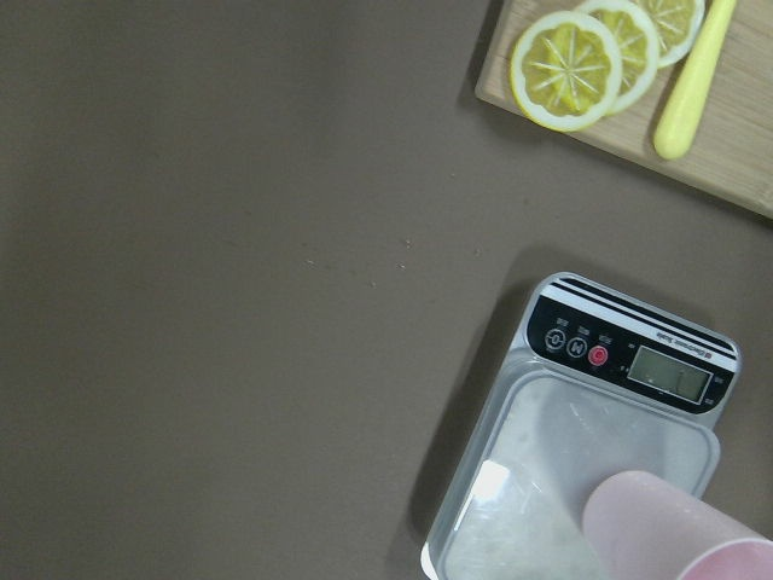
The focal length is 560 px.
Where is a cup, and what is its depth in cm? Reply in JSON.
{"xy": [647, 531], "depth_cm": 27.4}
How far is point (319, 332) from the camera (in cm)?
32.4
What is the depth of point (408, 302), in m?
0.328
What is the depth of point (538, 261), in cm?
33.4
